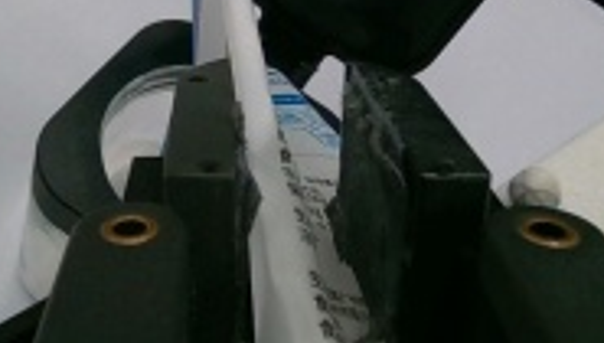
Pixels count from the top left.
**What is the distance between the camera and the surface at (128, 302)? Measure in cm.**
6.4

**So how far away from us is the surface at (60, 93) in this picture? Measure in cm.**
27.1

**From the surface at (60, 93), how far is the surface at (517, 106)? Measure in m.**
0.224

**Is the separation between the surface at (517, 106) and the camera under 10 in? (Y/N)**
N

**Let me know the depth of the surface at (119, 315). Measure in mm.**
62

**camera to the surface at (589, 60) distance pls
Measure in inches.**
16.1

